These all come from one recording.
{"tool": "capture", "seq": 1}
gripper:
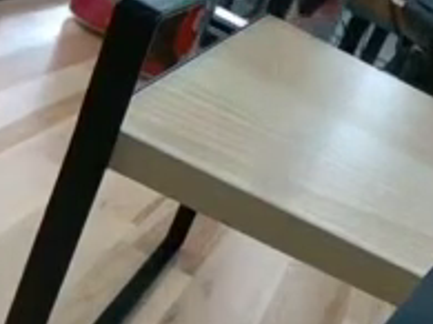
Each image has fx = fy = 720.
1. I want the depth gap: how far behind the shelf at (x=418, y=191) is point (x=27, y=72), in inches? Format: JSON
{"result_in": 12.9}
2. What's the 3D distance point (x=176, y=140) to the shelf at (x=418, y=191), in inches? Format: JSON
{"result_in": 3.6}
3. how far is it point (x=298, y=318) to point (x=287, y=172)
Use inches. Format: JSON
{"result_in": 8.5}
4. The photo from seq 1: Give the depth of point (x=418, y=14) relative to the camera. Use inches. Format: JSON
{"result_in": 27.1}
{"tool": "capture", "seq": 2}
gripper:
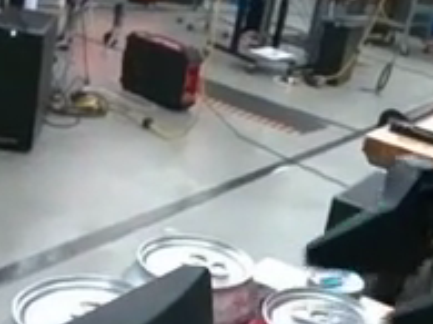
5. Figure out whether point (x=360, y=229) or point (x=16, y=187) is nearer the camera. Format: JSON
{"result": "point (x=360, y=229)"}
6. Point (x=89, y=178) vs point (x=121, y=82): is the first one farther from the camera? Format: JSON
{"result": false}
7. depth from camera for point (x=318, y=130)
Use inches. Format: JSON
{"result_in": 180.8}
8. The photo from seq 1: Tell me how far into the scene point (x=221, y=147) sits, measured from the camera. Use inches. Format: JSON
{"result_in": 8.9}
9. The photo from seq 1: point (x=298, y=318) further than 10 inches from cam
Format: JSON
{"result": true}
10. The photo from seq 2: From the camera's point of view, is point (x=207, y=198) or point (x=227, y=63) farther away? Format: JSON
{"result": "point (x=227, y=63)"}
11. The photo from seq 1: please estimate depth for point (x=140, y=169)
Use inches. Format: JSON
{"result_in": 8.4}
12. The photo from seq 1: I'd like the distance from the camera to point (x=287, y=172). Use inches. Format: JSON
{"result_in": 9.0}
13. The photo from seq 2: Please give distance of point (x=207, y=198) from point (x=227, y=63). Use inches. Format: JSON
{"result_in": 99.8}
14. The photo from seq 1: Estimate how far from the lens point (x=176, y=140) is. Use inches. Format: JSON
{"result_in": 8.6}
